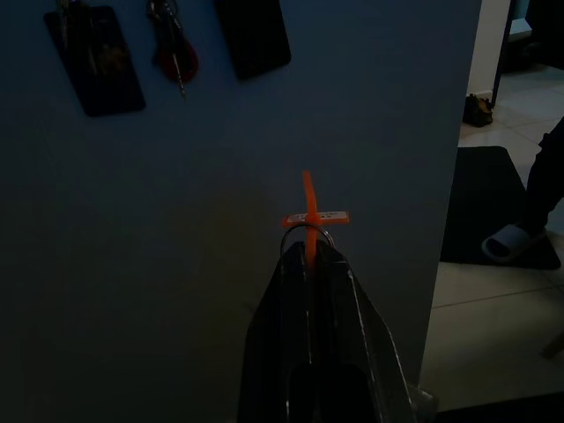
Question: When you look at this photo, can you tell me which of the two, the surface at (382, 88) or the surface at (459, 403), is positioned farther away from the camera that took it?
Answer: the surface at (459, 403)

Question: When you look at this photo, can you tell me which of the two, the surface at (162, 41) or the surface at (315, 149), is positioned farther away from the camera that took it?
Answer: the surface at (315, 149)

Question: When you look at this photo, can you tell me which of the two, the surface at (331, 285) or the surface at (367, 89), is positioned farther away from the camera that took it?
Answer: the surface at (367, 89)

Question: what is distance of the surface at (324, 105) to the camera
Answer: around 0.422 m

